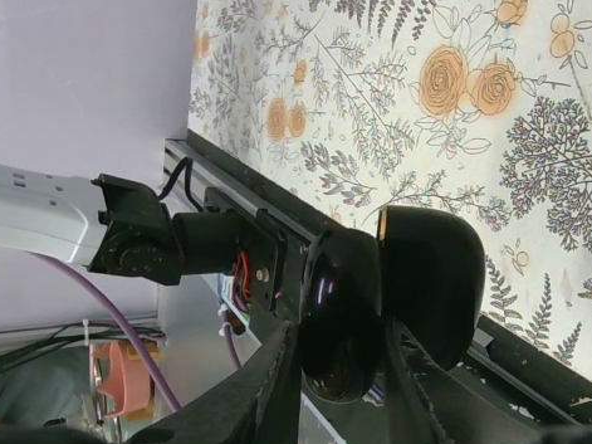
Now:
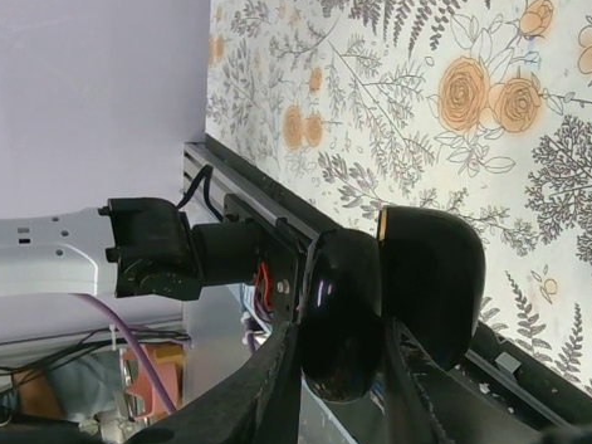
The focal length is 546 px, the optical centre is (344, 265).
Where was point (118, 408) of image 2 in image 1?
[85, 407]
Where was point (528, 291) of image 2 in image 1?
[501, 264]
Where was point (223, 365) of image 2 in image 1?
[198, 362]
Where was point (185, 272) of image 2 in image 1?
[167, 250]
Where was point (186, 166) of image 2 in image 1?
[167, 162]
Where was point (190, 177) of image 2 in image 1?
[169, 173]
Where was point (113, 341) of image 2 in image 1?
[86, 336]
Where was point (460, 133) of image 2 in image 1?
[439, 118]
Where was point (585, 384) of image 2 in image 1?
[553, 349]
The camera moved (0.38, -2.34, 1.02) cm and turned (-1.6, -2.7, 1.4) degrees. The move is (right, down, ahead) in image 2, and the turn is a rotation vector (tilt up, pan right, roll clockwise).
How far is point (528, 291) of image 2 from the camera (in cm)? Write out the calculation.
In image 1: (501, 264)
Lens distortion: small
With the camera's turn undone = (501, 264) rotated by (1.6, 2.7, -1.4) degrees = (529, 244)
Shift in y = 244 - 291 = -47 px
Pixels from centre = 244 - 265 = -21 px
Depth = (focal length * move down - pixels from centre * move ahead) / shift = (546 * (-2.34) - (-21) * 1.02) / (-47) = (-1277.64 - (-21.42)) / (-47) = -1256.22 / (-47) = 26.7 cm
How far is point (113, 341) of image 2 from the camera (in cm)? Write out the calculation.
In image 1: (86, 336)
Lens distortion: small
With the camera's turn undone = (86, 336) rotated by (1.6, 2.7, -1.4) degrees = (119, 325)
Shift in y = 325 - 341 = -16 px
Pixels from centre = 325 - 265 = 60 px
Depth = (focal length * move down - pixels from centre * move ahead) / shift = (546 * (-2.34) - 60 * 1.02) / (-16) = (-1277.64 - 61.2) / (-16) = -1338.84 / (-16) = 83.7 cm
